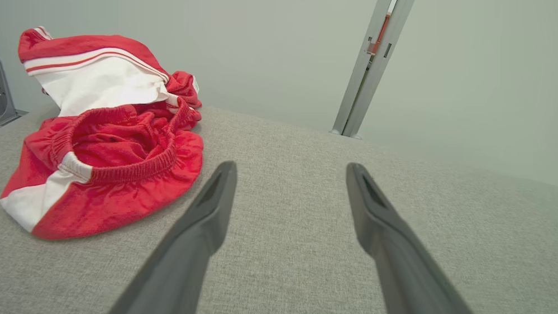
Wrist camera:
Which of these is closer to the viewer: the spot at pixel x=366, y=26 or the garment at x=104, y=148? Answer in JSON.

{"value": "garment at x=104, y=148"}

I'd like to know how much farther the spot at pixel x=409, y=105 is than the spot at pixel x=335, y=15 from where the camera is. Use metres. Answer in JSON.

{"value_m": 0.105}

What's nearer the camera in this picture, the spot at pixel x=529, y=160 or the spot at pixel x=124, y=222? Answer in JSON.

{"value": "spot at pixel x=124, y=222"}

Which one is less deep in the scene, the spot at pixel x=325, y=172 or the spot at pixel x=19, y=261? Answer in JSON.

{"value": "spot at pixel x=19, y=261"}

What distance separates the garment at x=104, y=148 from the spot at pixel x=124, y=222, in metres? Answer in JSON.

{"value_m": 0.072}

